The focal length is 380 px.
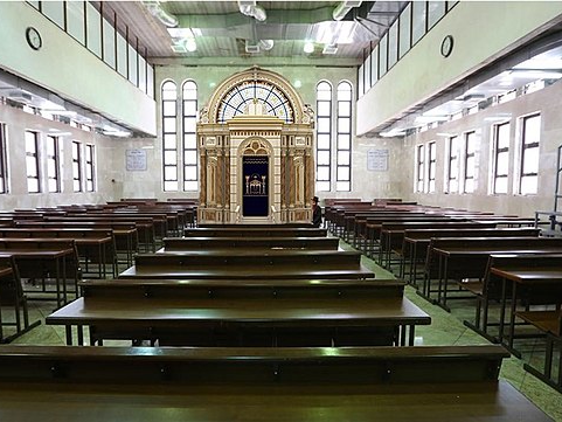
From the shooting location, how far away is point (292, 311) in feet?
6.88

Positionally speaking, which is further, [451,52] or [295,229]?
[451,52]

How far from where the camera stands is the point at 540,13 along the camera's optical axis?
4933mm

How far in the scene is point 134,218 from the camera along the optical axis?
23.3ft

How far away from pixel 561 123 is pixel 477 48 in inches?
84.9

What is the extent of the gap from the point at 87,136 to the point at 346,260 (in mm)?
12555

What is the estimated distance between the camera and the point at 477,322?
3.48m

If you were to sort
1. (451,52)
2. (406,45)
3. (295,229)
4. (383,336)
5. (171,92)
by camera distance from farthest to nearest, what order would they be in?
(171,92), (406,45), (451,52), (295,229), (383,336)

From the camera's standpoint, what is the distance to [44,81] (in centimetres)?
753

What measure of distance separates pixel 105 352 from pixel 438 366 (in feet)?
3.65

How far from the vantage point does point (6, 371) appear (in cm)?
126

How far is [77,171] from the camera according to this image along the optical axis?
12.5 meters

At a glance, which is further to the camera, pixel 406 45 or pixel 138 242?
pixel 406 45

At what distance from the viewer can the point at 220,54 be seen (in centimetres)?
1425

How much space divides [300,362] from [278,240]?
3027 mm

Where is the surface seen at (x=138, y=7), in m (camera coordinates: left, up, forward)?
(3.89, 5.55, 10.24)

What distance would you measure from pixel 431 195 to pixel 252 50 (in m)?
7.65

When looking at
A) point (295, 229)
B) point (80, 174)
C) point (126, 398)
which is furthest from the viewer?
point (80, 174)

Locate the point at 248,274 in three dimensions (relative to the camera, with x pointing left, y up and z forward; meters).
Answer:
(0.25, -0.48, 2.88)

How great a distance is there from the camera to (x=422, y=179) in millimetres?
13344

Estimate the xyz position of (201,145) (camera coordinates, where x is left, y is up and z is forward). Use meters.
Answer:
(2.14, 1.76, 10.13)

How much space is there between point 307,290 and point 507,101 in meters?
8.39

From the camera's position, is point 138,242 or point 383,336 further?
point 138,242
